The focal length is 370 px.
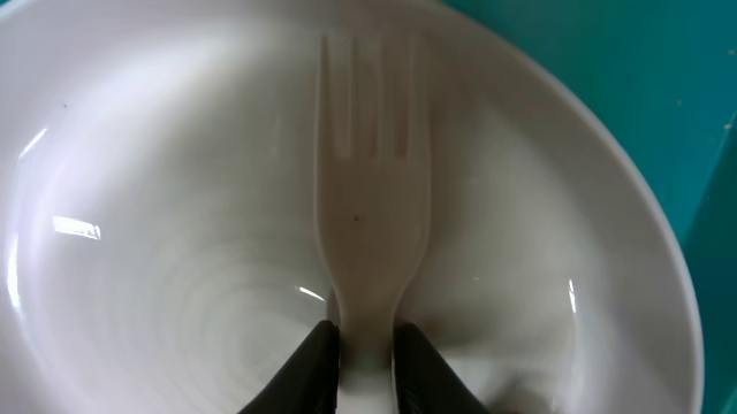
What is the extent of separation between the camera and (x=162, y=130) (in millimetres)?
88

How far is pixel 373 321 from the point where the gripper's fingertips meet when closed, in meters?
0.008

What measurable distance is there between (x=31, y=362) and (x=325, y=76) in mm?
128

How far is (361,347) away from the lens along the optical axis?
9.2 centimetres

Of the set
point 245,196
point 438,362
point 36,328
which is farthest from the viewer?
point 36,328

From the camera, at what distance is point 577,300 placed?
0.085 meters

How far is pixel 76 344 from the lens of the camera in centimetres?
11.4

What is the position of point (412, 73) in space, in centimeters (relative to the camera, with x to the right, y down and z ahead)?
(1.0, -2.7, 7.6)

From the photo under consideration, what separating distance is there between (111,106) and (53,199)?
3.2 cm

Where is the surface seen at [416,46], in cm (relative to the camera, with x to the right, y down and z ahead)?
(1.0, -3.2, 7.4)

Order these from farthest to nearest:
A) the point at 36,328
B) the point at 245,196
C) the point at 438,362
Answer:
the point at 36,328
the point at 245,196
the point at 438,362

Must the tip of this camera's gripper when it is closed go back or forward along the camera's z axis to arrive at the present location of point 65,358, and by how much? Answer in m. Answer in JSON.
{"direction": "forward", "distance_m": 0.021}

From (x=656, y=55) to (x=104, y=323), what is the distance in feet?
0.508

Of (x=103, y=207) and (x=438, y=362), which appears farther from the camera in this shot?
(x=103, y=207)

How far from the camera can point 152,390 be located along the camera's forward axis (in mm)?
116

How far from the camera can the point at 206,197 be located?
0.092 metres

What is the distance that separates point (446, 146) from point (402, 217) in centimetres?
1.8

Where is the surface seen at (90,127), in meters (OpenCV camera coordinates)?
(-0.066, -0.019, 0.089)

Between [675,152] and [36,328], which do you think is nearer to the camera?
[675,152]

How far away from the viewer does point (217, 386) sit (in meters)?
0.112

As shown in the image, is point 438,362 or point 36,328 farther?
point 36,328

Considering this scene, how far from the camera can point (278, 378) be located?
0.064 metres

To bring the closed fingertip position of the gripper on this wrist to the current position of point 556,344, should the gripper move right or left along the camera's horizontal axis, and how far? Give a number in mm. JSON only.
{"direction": "right", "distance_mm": 46}

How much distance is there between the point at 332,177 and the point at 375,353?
45 millimetres

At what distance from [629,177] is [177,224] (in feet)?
0.343

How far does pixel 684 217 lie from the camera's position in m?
0.080

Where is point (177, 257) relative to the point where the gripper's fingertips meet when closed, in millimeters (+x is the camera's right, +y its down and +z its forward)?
(-49, -21, 4)
